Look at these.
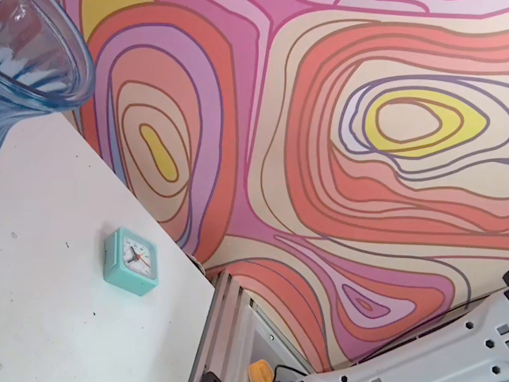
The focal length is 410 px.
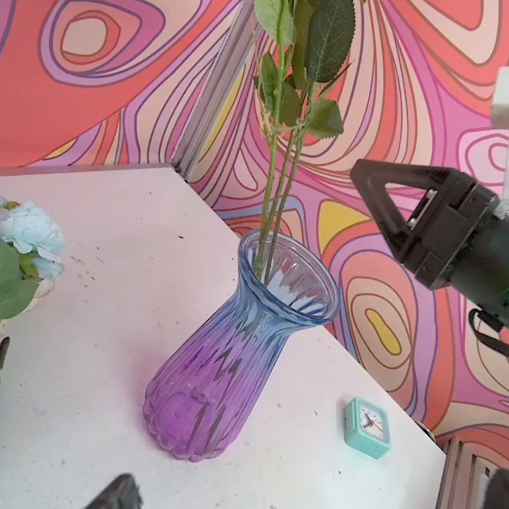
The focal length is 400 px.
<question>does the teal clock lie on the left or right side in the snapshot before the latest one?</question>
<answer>left</answer>
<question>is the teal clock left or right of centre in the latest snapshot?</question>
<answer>right</answer>
